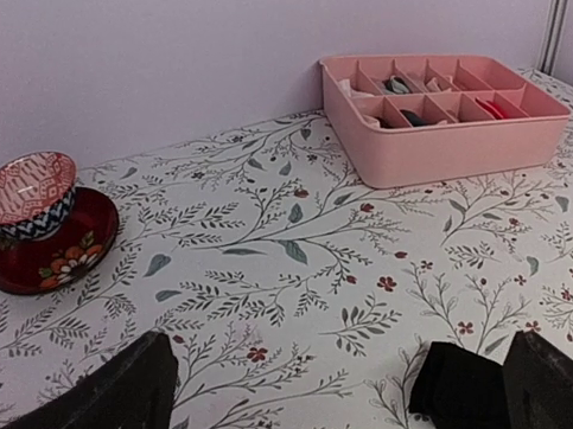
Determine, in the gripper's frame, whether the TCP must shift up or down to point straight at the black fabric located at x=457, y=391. Down.
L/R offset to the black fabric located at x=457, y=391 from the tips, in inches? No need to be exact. 3 in to the right.
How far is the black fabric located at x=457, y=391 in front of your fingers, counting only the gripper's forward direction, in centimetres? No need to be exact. Roughly 7 cm.
